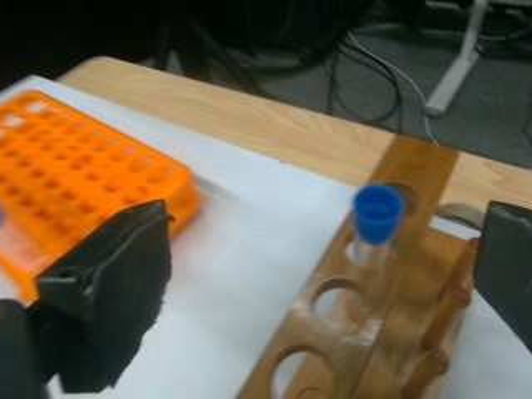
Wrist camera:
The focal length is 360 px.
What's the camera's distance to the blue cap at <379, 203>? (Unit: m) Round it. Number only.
0.12
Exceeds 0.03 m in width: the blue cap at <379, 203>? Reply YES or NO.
NO.
